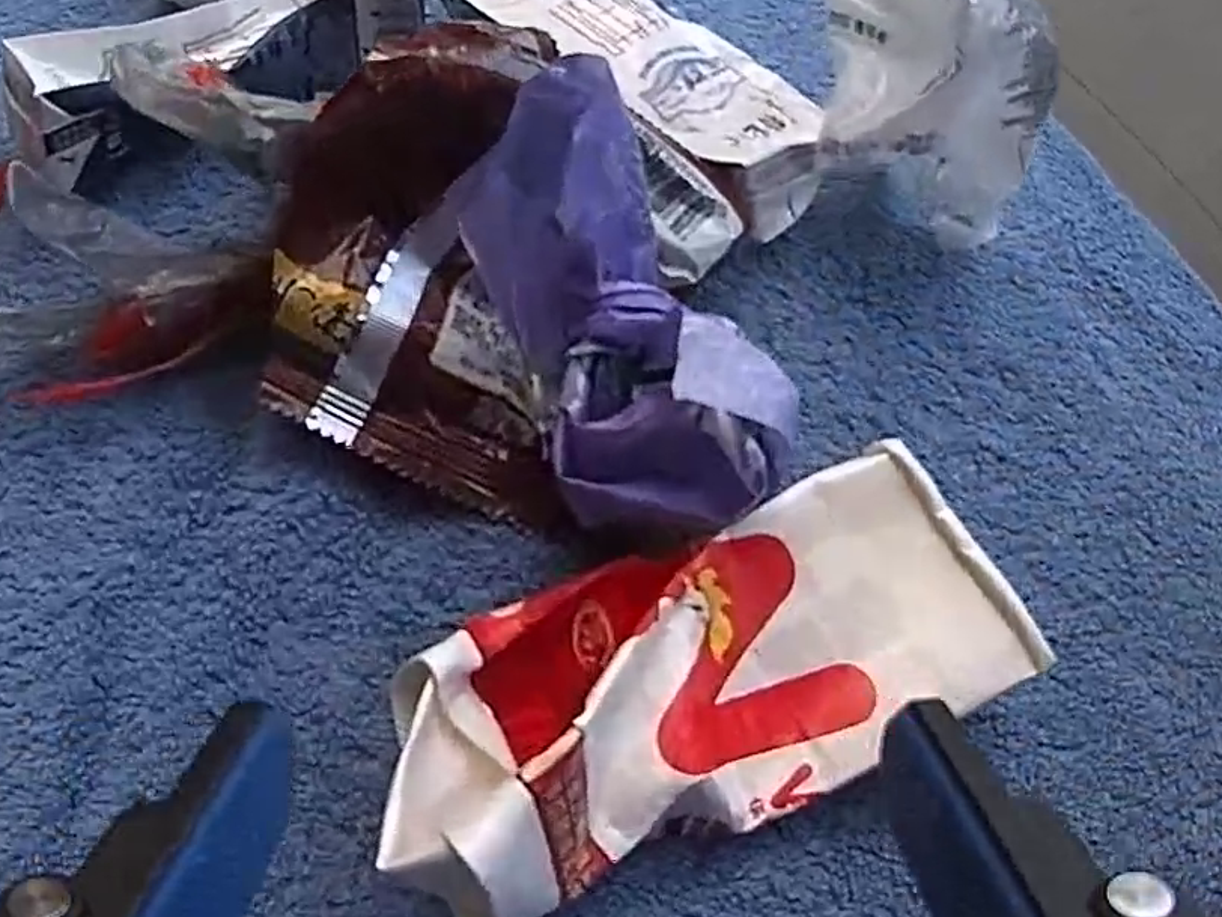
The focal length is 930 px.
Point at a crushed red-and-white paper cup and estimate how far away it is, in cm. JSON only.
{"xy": [724, 681], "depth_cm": 16.6}
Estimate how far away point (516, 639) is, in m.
0.16
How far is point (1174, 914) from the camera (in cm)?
6.5
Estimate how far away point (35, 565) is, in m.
0.17
